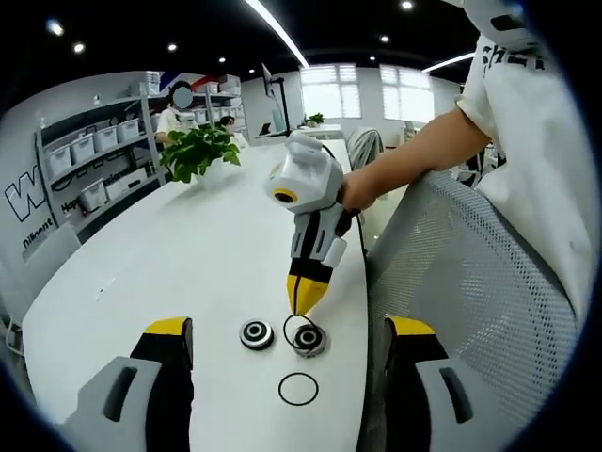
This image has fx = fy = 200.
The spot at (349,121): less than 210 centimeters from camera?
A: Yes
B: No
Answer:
B: No
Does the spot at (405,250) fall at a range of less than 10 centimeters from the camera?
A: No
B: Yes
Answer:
A: No
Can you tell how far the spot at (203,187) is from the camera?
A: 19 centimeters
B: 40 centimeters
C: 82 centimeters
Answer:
C: 82 centimeters
